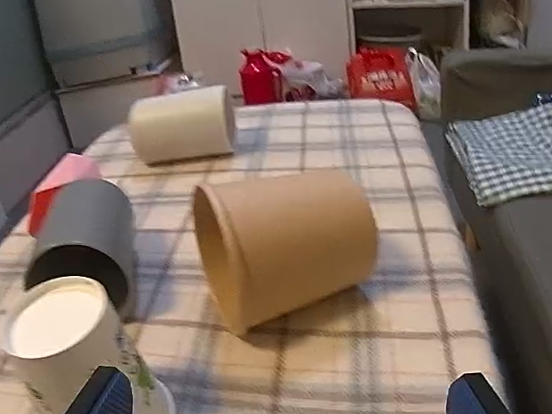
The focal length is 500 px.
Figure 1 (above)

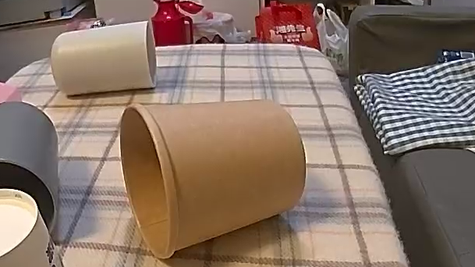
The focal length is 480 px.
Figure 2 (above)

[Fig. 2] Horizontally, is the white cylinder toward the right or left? Left.
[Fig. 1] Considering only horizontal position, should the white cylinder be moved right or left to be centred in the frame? Right.
